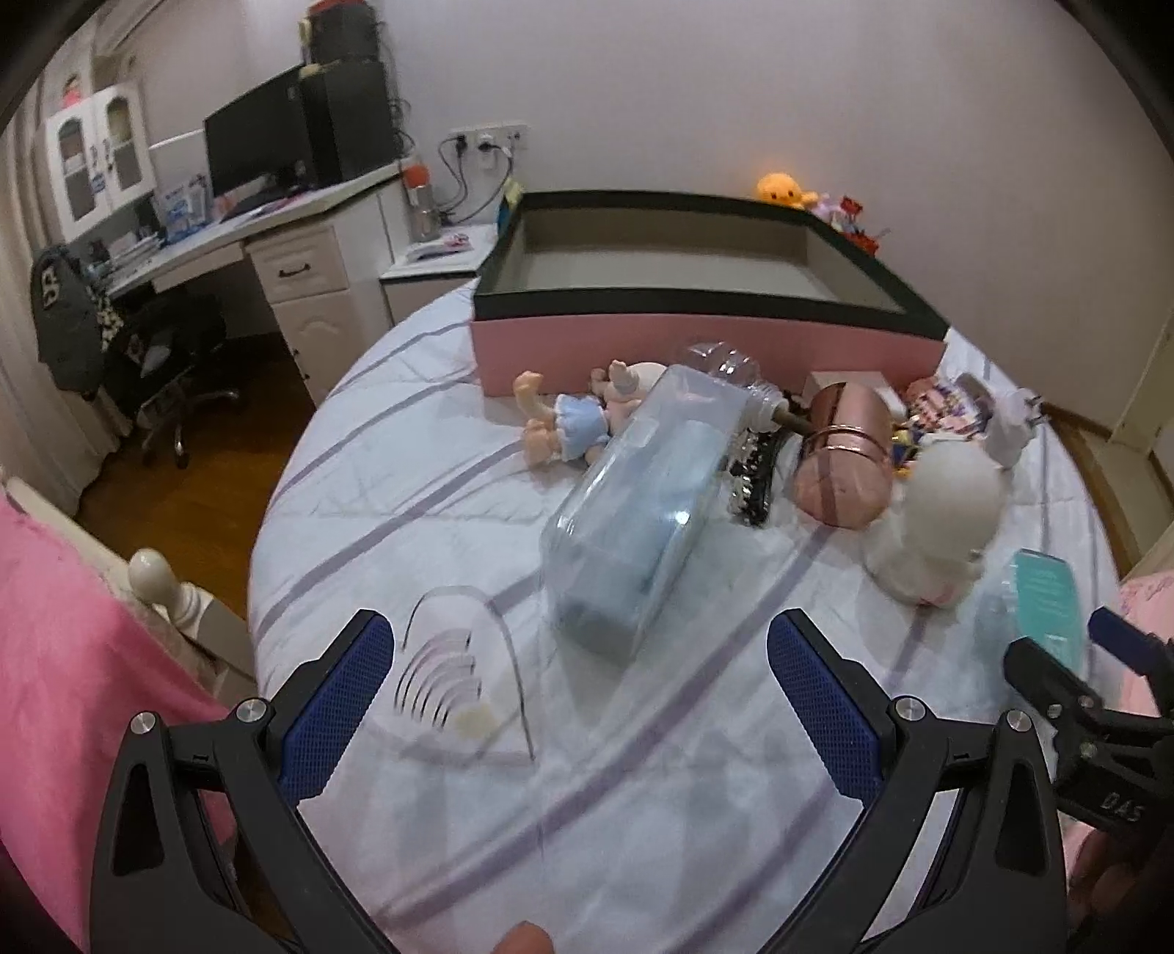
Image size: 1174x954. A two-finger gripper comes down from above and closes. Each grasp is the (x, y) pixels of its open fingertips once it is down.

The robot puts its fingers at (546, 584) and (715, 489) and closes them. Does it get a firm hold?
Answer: No

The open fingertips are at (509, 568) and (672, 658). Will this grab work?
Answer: Yes

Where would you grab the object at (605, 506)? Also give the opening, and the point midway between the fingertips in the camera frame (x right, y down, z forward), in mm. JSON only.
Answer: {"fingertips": [[556, 478], [759, 552]], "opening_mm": 73, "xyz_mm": [26, 10, 147]}

